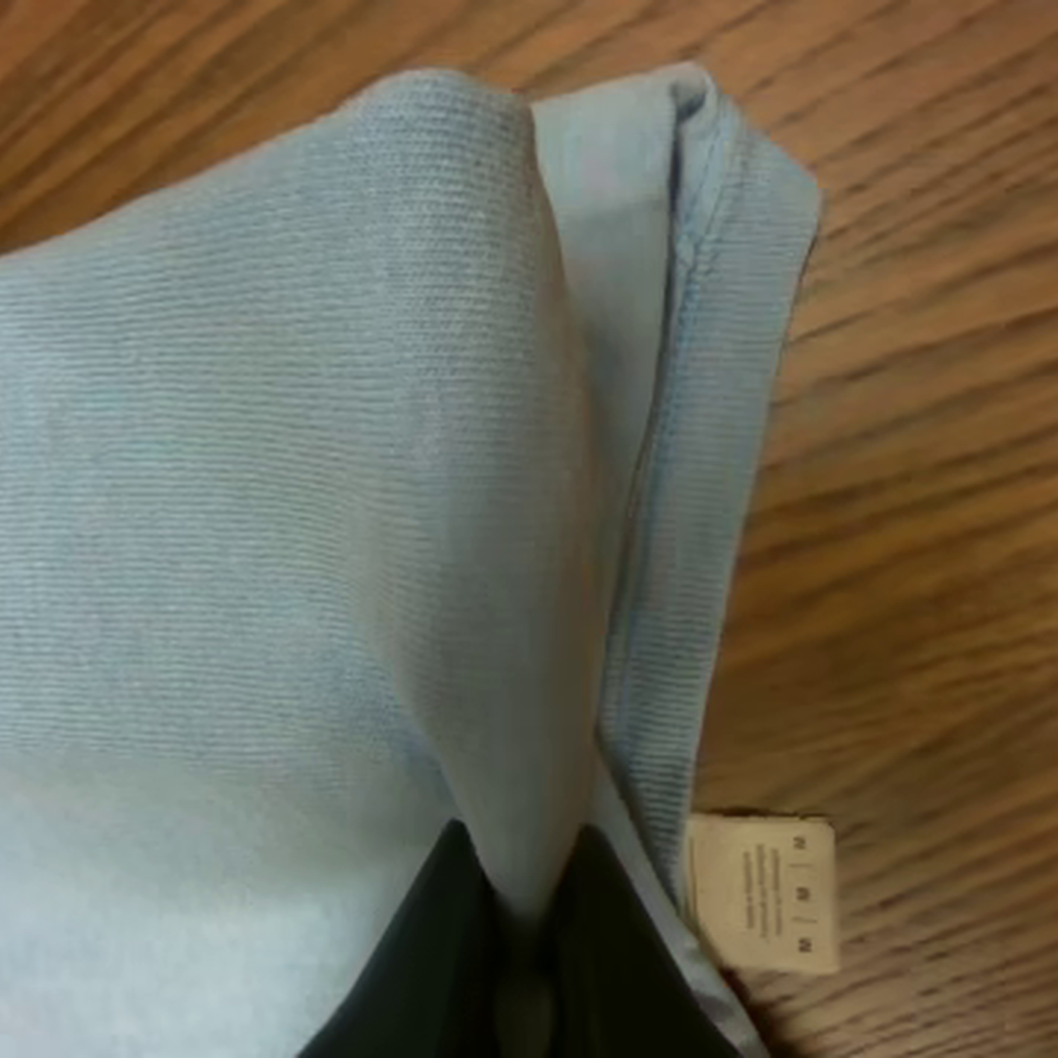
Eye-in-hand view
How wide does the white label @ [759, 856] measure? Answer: 24 mm
